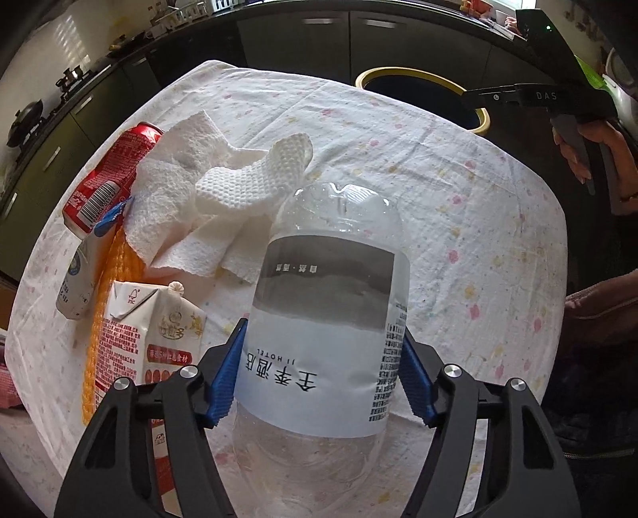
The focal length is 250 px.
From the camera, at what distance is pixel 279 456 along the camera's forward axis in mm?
72

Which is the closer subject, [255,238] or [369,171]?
[255,238]

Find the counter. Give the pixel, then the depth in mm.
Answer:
[478, 223], 150 mm

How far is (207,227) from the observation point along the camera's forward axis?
0.141m

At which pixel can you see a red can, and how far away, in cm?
(115, 175), 13.6 cm

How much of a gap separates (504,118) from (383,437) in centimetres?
87.9

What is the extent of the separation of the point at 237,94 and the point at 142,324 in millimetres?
293

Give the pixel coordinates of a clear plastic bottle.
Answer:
[326, 319]

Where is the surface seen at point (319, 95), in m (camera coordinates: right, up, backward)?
(0.003, 0.185, -0.226)

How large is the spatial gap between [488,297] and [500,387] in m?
0.080

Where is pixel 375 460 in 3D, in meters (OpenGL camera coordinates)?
(0.032, -0.105, -0.096)

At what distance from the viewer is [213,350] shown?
3.45 inches

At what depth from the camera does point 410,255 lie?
144mm

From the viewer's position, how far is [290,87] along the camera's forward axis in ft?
0.789

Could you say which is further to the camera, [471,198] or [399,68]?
[399,68]

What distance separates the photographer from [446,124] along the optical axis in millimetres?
197

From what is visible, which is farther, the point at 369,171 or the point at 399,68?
the point at 399,68

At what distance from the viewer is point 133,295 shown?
0.091 metres

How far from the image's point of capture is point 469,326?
123 millimetres

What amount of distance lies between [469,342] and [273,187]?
14.9 cm
